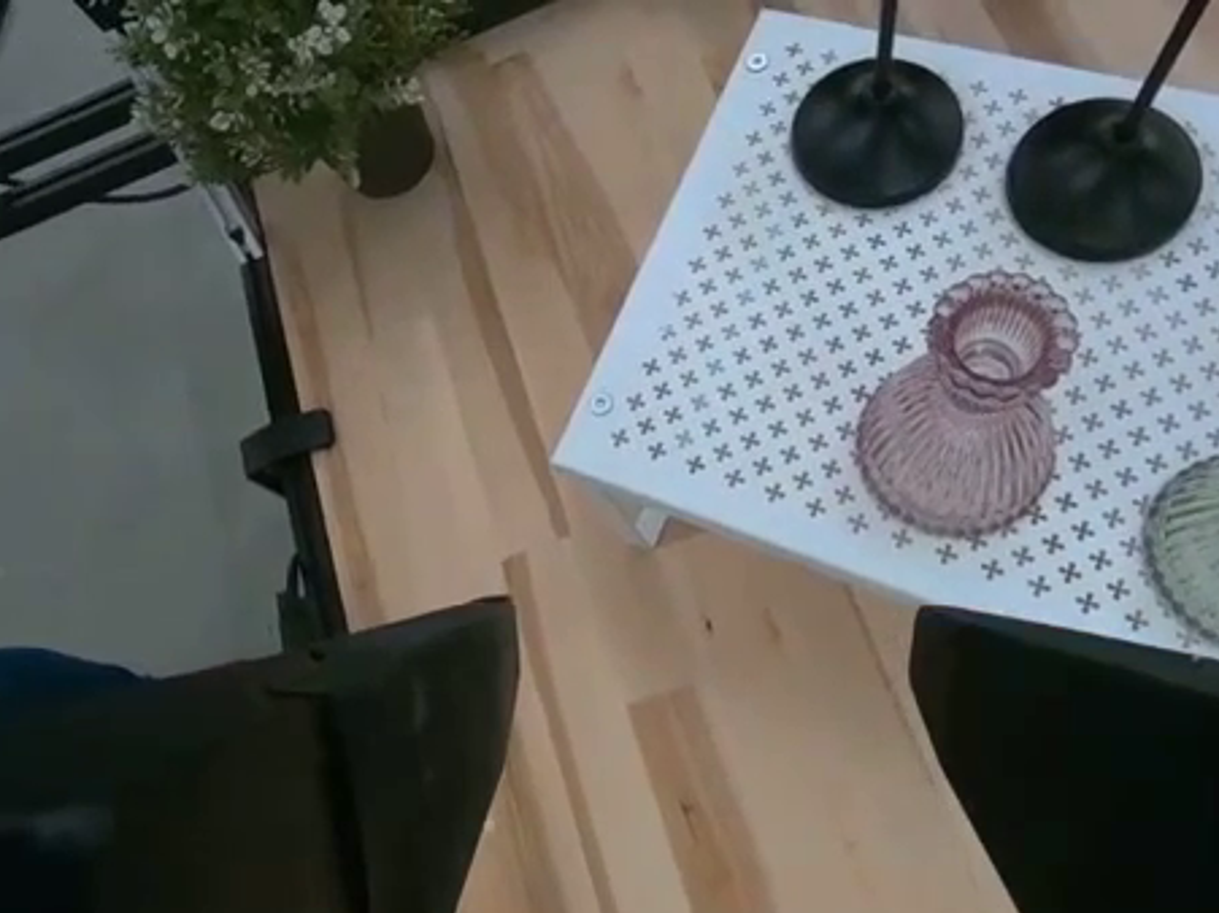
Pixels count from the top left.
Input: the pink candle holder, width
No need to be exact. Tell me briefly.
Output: Probably around 56 mm.
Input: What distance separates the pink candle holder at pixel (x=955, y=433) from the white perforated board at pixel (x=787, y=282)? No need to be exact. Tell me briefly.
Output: approx 107 mm
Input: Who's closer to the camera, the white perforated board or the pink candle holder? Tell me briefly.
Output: Closer: the pink candle holder
